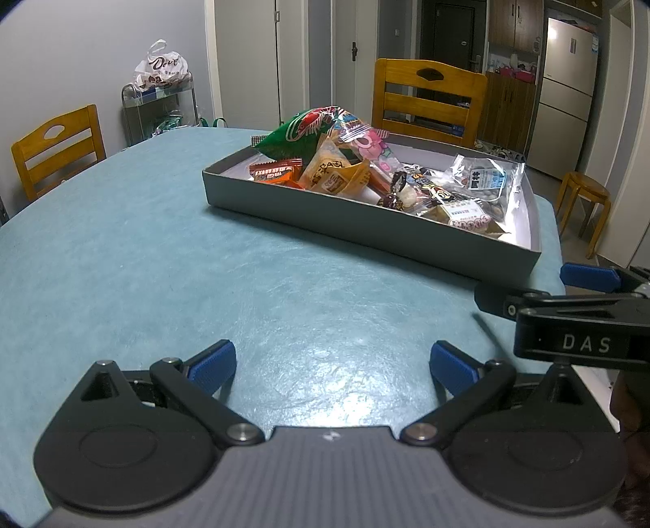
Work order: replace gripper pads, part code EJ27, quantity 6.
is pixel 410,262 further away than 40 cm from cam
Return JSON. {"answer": false}
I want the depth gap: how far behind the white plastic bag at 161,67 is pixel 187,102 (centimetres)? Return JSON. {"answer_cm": 32.8}
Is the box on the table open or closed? The box is open.
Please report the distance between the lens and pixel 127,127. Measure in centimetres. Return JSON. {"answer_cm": 115.2}
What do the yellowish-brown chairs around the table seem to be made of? Wood
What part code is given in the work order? The part code is EJ27.
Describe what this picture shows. A gripper faces a table with a light blue top holding a grey box of packaged snacks, with wooden chairs around it and a fridge in the background.
